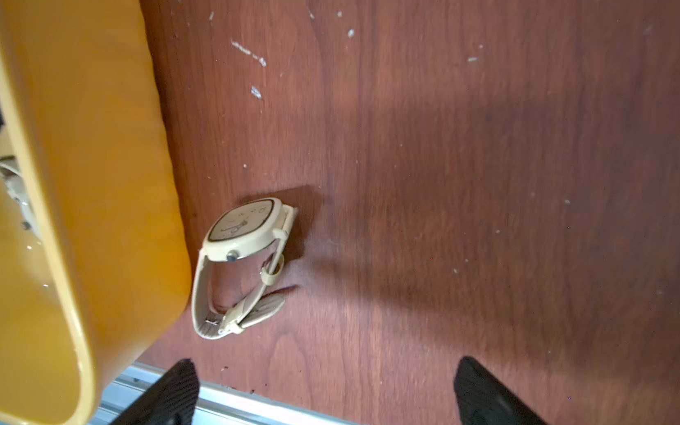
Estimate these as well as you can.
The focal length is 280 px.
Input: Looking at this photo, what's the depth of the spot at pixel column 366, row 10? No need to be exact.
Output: 11 centimetres.
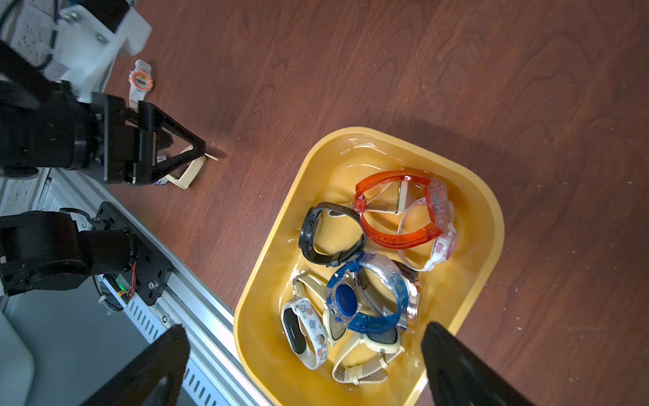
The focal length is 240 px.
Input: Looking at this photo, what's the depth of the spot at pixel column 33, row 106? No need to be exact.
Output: 15 centimetres.
